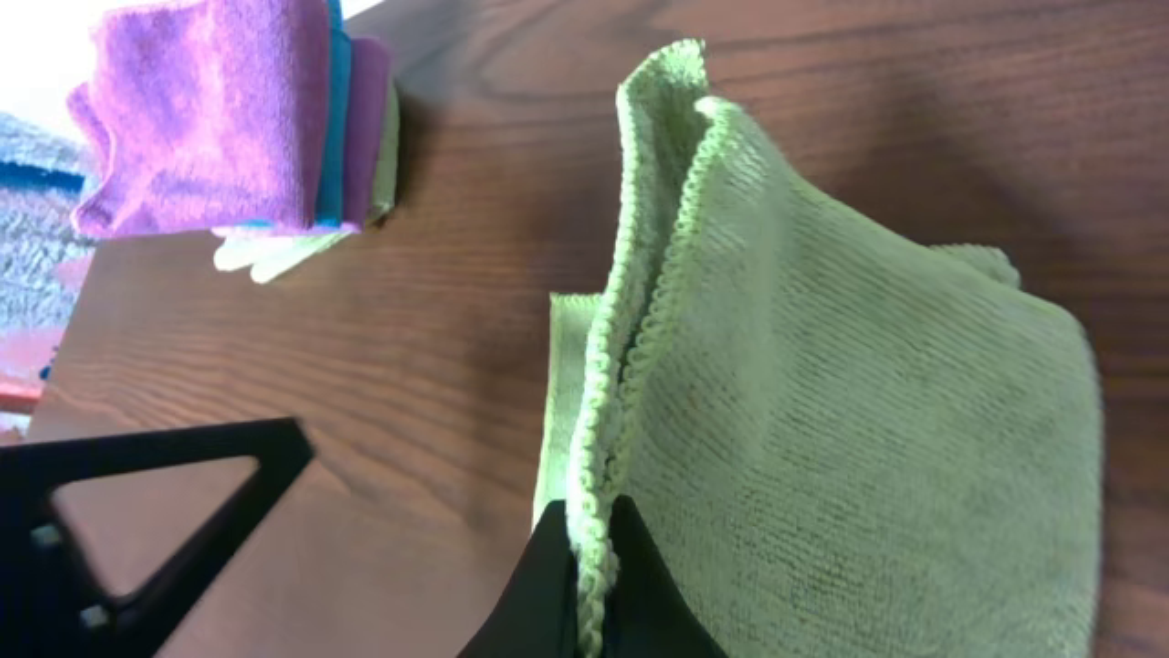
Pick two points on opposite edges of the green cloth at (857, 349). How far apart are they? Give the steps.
Actual size ≈ 17.9 cm
Endpoints: (550, 349), (1089, 349)
Apparent size = 1089 - 550 = 539 px
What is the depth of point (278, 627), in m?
0.313
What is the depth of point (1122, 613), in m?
0.142
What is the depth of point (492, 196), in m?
0.314
